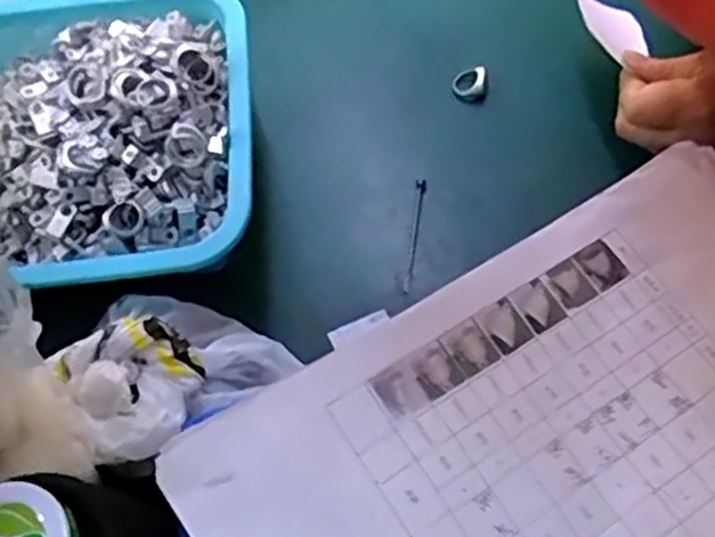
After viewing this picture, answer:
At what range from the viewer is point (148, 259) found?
409mm

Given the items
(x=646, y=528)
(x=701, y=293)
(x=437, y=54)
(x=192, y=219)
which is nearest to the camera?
(x=646, y=528)

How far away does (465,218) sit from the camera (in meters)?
0.479

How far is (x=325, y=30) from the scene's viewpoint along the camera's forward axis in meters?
0.562

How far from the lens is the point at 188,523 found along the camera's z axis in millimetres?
299

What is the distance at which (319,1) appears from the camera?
1.879 feet

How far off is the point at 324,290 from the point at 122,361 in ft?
0.484

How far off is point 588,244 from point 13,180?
0.327 m

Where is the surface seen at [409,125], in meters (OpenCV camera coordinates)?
(0.035, -0.094, 0.515)

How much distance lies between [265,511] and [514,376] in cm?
12.1

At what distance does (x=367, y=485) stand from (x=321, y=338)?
0.162 meters

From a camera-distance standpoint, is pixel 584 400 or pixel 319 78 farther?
pixel 319 78

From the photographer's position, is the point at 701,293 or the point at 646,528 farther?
the point at 701,293

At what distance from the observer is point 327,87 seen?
1.775 feet

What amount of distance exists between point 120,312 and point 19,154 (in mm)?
113

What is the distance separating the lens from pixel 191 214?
0.440m

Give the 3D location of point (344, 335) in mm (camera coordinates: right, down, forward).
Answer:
(-7, 40, 455)

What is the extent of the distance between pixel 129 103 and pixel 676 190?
0.296 m

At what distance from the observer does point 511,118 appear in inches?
19.81

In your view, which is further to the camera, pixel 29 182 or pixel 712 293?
pixel 29 182

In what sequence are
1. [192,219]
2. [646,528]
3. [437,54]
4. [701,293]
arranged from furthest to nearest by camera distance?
1. [437,54]
2. [192,219]
3. [701,293]
4. [646,528]

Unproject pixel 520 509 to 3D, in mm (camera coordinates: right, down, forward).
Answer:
(67, 99, 309)

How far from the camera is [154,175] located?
43.9cm
